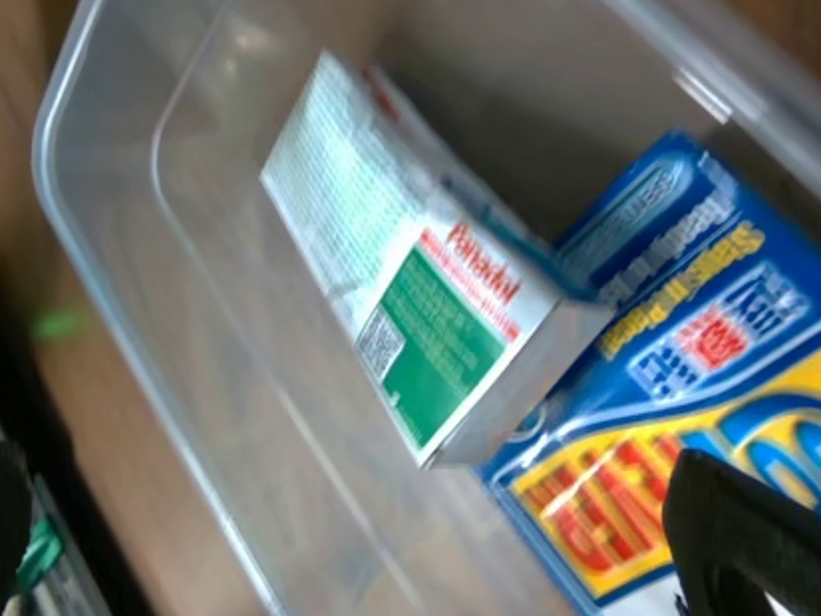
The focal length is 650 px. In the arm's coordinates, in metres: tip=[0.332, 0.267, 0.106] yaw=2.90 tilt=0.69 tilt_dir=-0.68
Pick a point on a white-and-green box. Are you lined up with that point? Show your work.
White-and-green box: at (412, 285)
Spot straight below the gripper: (487, 401)
Gap right in the picture ≈ -0.023 m
Gap up in the picture ≈ 0.021 m
Picture right, in the arm's axes = (cos(yaw), sin(yaw)) = (cos(2.90), sin(2.90)) = (-0.971, 0.239)
Picture up, in the arm's axes = (-sin(yaw), cos(yaw)) = (-0.239, -0.971)
Move = gap right · picture right + gap up · picture up = -0.023 · (-0.971, 0.239) + 0.021 · (-0.239, -0.971) = (0.017, -0.026) m
New position = tip + move = (0.332, 0.267) + (0.017, -0.026) = (0.349, 0.241) m
Length of the move = √(0.017² + (-0.026)²) = 0.031 m
Lined up (within 0.02 m)? 0.031 ≥ 0.02, so no
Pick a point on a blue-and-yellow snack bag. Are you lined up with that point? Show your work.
Blue-and-yellow snack bag: at (710, 406)
Spot straight below the gripper: (487, 401)
Gap right in the picture ≈ 0.037 m
Gap up in the picture ≈ -0.001 m
Picture right, in the arm's axes = (cos(yaw), sin(yaw)) = (cos(2.90), sin(2.90)) = (-0.971, 0.239)
Picture up, in the arm's axes = (-sin(yaw), cos(yaw)) = (-0.239, -0.971)
Move = gap right · picture right + gap up · picture up = 0.037 · (-0.971, 0.239) + (-0.001) · (-0.239, -0.971) = (-0.036, 0.010) m
New position = tip + move = (0.332, 0.267) + (-0.036, 0.010) = (0.296, 0.277) m
Length of the move = √((-0.036)² + 0.010²) = 0.037 m
Lined up (within 0.02 m)? 0.037 ≥ 0.02, so no
